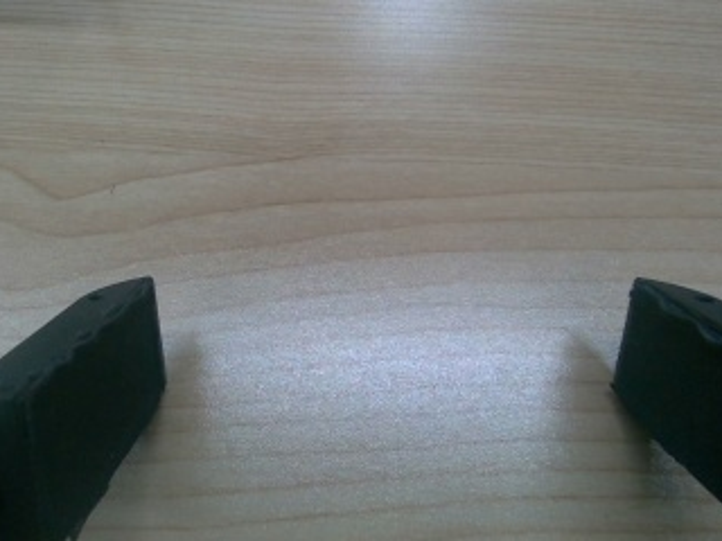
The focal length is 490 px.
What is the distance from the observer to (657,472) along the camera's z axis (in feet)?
0.35

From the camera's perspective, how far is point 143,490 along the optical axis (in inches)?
3.60

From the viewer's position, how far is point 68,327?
0.07m

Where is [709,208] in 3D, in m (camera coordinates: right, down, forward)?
(0.097, -0.017, 0.138)

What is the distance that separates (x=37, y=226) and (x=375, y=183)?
0.09 meters

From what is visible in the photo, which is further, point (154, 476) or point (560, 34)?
point (560, 34)

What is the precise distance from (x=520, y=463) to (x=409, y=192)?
0.07 metres

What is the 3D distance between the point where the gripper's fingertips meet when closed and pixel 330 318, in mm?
15

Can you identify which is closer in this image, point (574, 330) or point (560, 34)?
point (574, 330)

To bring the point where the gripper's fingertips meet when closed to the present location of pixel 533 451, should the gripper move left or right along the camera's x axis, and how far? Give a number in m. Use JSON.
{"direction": "right", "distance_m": 0.032}

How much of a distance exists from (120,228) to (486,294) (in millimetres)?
97

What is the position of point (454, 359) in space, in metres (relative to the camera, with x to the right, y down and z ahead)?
(0.022, 0.021, 0.116)

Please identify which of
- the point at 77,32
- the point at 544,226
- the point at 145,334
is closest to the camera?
the point at 145,334

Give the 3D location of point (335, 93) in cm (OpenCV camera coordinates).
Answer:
(-0.8, -5.6, 15.4)

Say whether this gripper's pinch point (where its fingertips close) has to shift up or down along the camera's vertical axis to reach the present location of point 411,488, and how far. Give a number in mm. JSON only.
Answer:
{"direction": "down", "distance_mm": 37}

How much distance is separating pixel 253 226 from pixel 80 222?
0.153 ft

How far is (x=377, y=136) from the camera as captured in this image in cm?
14.7

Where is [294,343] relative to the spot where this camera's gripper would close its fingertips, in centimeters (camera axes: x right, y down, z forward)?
(-2.1, 0.9, 0.3)

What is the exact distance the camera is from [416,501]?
0.334ft

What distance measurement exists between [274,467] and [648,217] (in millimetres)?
117

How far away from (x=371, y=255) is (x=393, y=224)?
0.46 inches

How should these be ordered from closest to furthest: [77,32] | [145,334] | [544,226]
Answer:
1. [145,334]
2. [544,226]
3. [77,32]

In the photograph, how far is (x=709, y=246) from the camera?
132 millimetres

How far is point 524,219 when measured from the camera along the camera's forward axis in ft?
0.44

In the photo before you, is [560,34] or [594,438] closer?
[594,438]

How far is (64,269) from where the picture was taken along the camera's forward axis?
0.12 m

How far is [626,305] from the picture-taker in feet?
0.41
